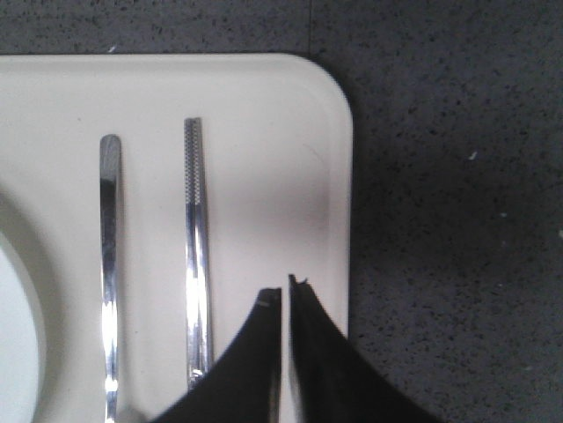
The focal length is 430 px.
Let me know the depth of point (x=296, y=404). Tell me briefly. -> Close to 3.9 in.
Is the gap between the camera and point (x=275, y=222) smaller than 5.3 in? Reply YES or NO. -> NO
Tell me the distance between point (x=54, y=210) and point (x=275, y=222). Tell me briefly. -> About 4.3 in apart.
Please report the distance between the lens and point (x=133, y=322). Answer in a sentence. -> It's roughly 8.5 in from the lens.
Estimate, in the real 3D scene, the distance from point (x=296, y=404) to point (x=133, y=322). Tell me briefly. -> approx 5.6 in
